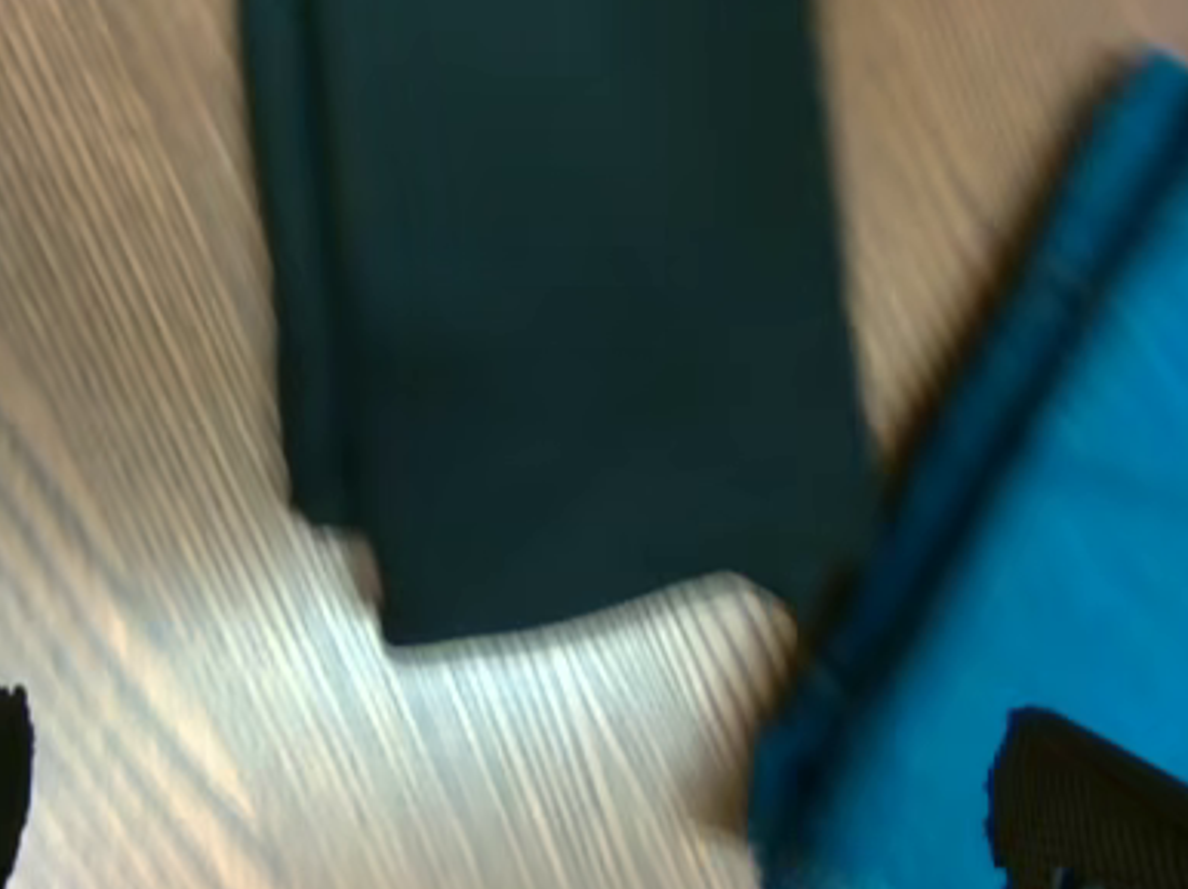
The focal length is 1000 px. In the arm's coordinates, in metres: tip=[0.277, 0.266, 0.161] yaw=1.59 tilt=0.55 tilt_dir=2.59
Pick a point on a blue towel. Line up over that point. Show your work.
Blue towel: pixel (1183, 558)
Going straight down, the gripper lands at: (298, 522)
Error right in the image ~ 0.242 m
Error up in the image ~ -0.013 m
Image right, in the arm's axes = (cos(yaw), sin(yaw)) = (cos(1.59), sin(1.59)) = (-0.019, 1.000)
Image up, in the arm's axes = (-sin(yaw), cos(yaw)) = (-1.000, -0.019)
Move = error right * image right + error up * image up = 0.242 * (-0.019, 1.000) + (-0.013) * (-1.000, -0.019) = (0.008, 0.242) m
Target = tip + move = (0.277, 0.266) + (0.008, 0.242) = (0.285, 0.508) m
Length of the move = sqrt(0.008**2 + 0.242**2) = 0.242 m
Lined up already (within 0.02 m)? 0.242 >= 0.02, so no
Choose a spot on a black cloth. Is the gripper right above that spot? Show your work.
Black cloth: pixel (573, 422)
Going straight down, the gripper lands at: (298, 522)
Error right in the image ~ 0.063 m
Error up in the image ~ 0.026 m
Image right, in the arm's axes = (cos(yaw), sin(yaw)) = (cos(1.59), sin(1.59)) = (-0.019, 1.000)
Image up, in the arm's axes = (-sin(yaw), cos(yaw)) = (-1.000, -0.019)
Move = error right * image right + error up * image up = 0.063 * (-0.019, 1.000) + 0.026 * (-1.000, -0.019) = (-0.027, 0.063) m
Target = tip + move = (0.277, 0.266) + (-0.027, 0.063) = (0.250, 0.329) m
Length of the move = sqrt((-0.027)**2 + 0.063**2) = 0.069 m
Lined up (within 0.02 m)? 0.069 >= 0.02, so no
